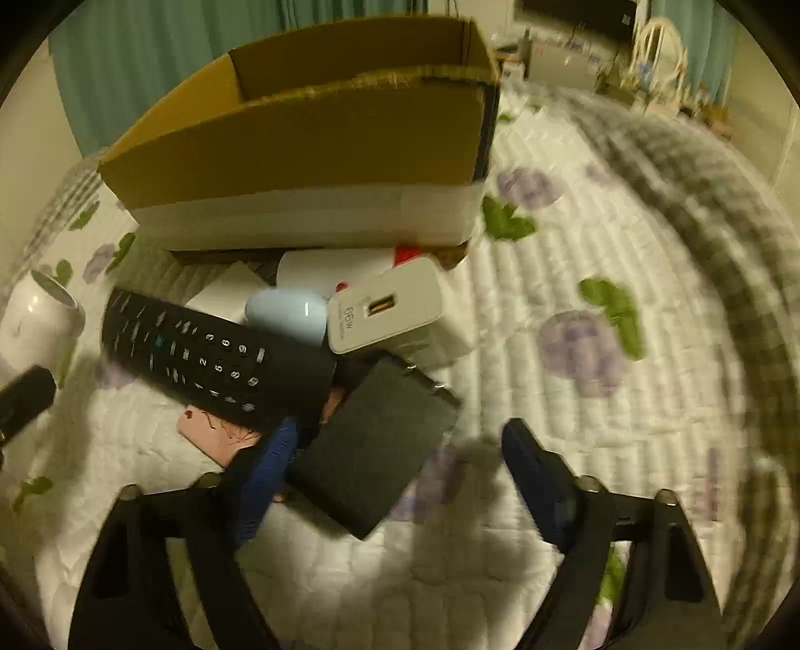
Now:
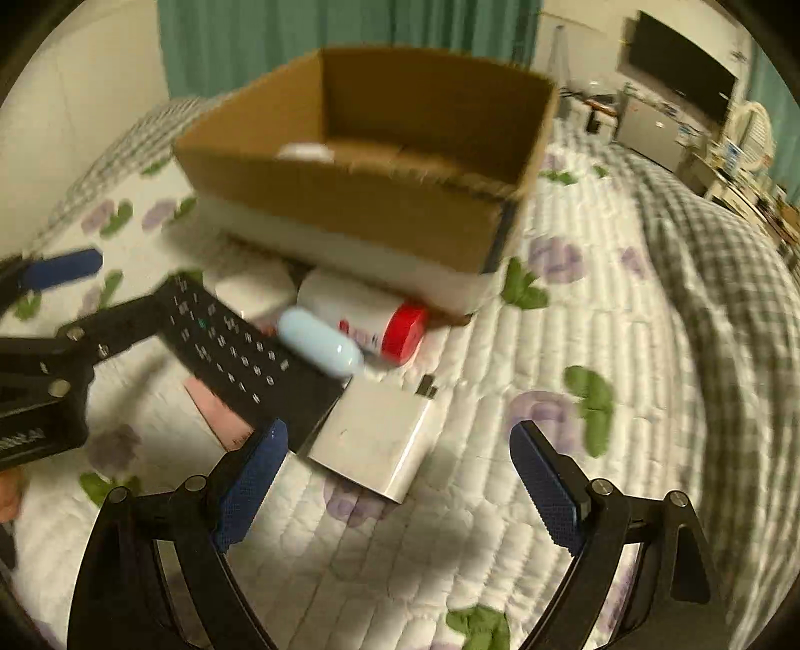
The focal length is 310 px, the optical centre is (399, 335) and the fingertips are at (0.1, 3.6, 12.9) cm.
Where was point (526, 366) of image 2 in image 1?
[538, 294]
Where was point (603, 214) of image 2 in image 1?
[553, 141]
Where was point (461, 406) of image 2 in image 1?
[490, 354]
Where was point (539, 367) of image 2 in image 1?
[552, 291]
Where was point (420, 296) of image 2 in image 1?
[410, 239]
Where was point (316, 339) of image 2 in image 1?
[300, 312]
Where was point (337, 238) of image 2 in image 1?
[303, 194]
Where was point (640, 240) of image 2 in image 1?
[595, 156]
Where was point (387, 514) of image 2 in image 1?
[454, 493]
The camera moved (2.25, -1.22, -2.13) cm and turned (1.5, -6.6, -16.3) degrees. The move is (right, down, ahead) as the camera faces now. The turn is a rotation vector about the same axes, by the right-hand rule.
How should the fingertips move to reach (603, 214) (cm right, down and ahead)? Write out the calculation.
Same point in image 1: (553, 141)
Lens distortion: too large to triangulate
Estimated depth ≈ 21.9 cm
Right of the camera ≈ 18.4 cm
Down from the camera ≈ -11.0 cm
From the fingertips = (right, down, depth) - fingertips = (18.4, -11.0, 21.9) - (0.1, 3.6, 12.9) = (18.3, -14.6, 9.0) cm
Would closing now pinch that exact spot? no
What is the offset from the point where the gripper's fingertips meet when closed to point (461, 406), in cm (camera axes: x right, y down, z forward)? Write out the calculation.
Same point in image 1: (490, 354)
Lens distortion: small
With the camera's turn undone = (490, 354) rotated by (-1.5, 6.6, 16.3) degrees = (519, 394)
Shift in x = 519 - 461 = 58 px
Pixels from centre = 519 - 399 = 120 px
Depth = (focal length * move right - pixels from centre * move ahead) / shift = (310 * 2.25 - 120 * (-2.13)) / 58 = (697.5 - (-255.6)) / 58 = 953.1 / 58 = 16.4 cm
Right of the camera ≈ 3.4 cm
Down from the camera ≈ 3.9 cm
From the fingertips = (right, down, depth) - fingertips = (3.4, 3.9, 16.4) - (0.1, 3.6, 12.9) = (3.3, 0.3, 3.5) cm
Would closing now pinch that exact spot? no
